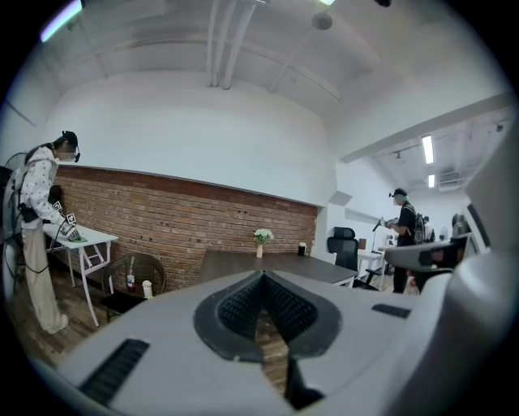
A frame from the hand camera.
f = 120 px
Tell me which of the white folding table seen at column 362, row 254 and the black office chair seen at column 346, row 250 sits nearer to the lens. black office chair
